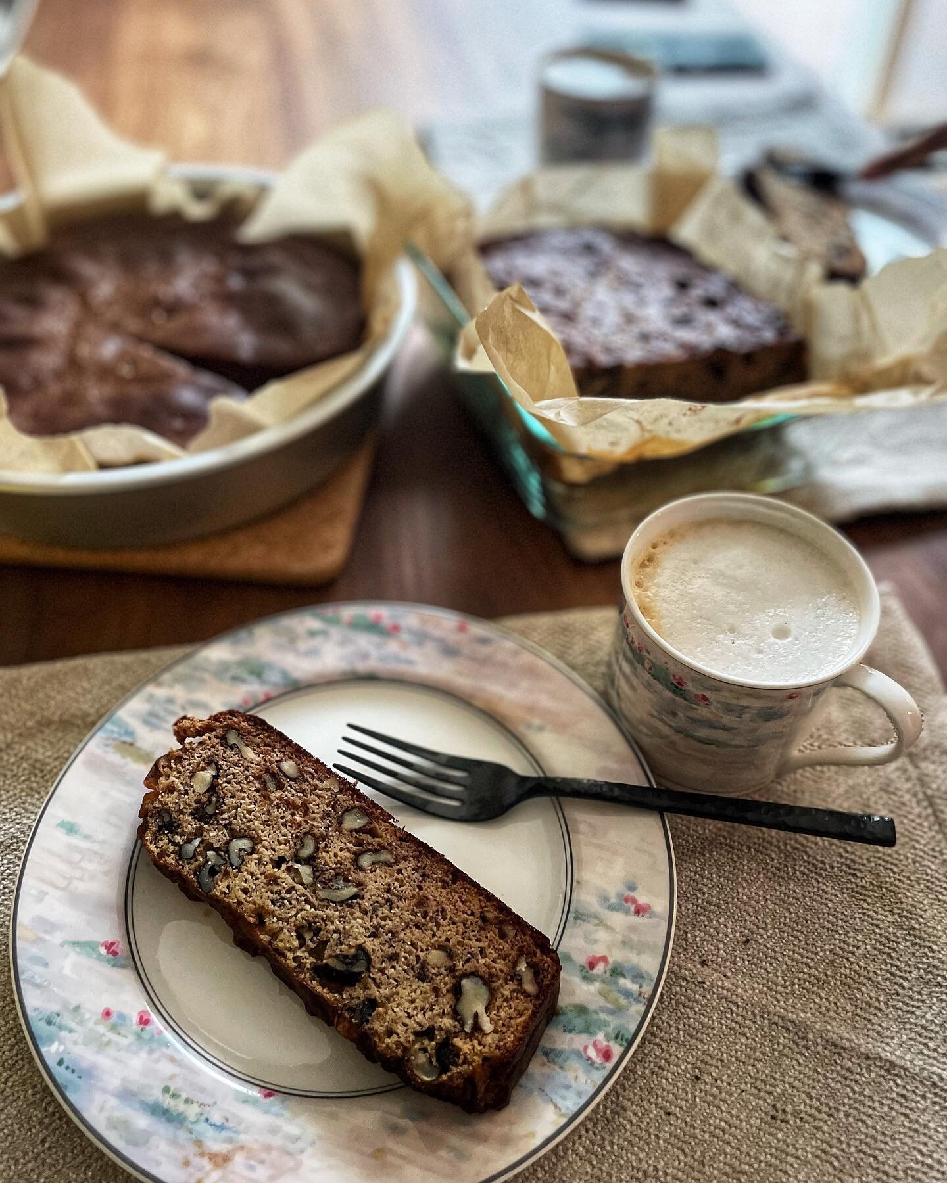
Looking at this photo, would you say the spot at pixel (426, 209) is nearer to the camera than the black fork at pixel (509, 789)? True or false?
=> false
For the glass baking dish at pixel (590, 479) and the fork handle at pixel (730, 808), whose distance to the camera is larger?
=> glass baking dish
Which is closer: the spot at pixel (394, 652), the ceramic mug at pixel (741, 709)?
=> ceramic mug at pixel (741, 709)
camera to the spot at pixel (763, 639) distance pls
In centimetres, please.
=> 43.6
Depth reading at the spot at pixel (68, 208) in centimetres?
=> 65.1
Let me check the distance from the glass baking dish at pixel (590, 479) to the ceramic mug at pixel (741, 709). In centimetres, please.
=> 14.0
